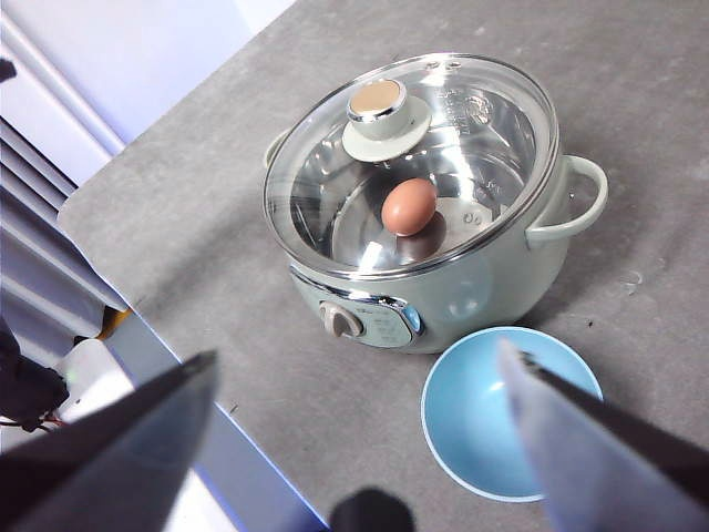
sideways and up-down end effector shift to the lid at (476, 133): Right by 103 mm / up by 20 mm.
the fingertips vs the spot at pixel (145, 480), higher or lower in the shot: Higher.
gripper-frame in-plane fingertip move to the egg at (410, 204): Right by 42 mm / down by 36 mm.
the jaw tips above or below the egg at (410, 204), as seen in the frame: Below.
